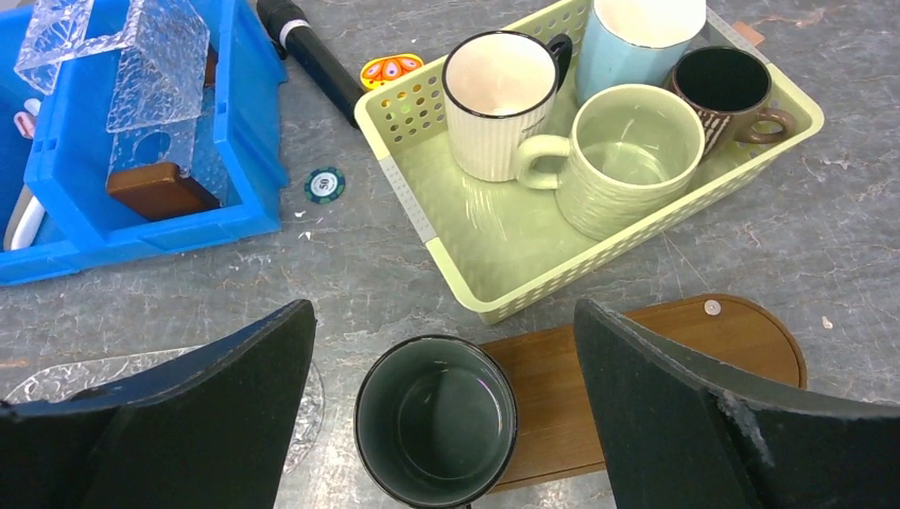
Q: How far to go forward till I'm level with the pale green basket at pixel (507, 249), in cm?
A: 17.3 cm
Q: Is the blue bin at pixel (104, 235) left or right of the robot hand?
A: left
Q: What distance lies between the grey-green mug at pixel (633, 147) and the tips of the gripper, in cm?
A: 31.0 cm
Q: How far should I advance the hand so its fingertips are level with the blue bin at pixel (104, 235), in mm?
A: 172 mm
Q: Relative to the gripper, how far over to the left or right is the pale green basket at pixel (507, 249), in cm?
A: 5.3 cm right
